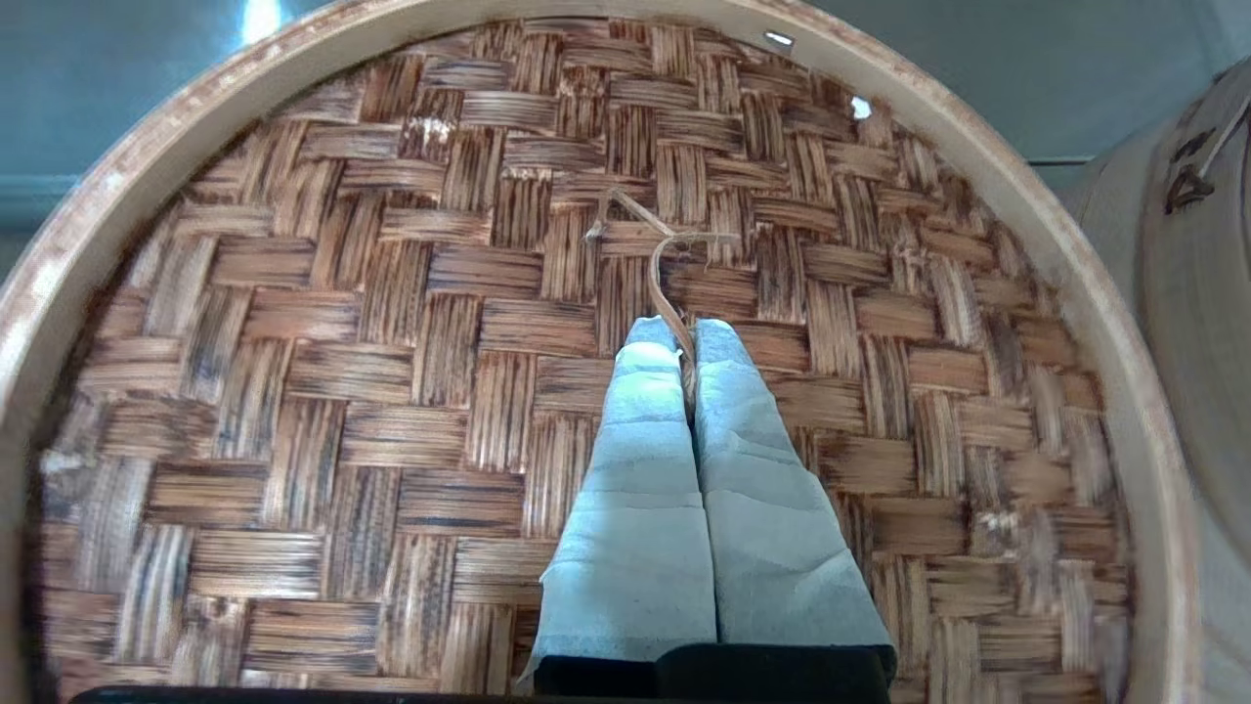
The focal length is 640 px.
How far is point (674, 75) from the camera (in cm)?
19.4
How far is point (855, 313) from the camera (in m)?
0.172
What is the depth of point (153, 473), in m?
0.141
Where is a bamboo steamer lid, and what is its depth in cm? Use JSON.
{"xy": [310, 451], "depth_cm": 14.4}
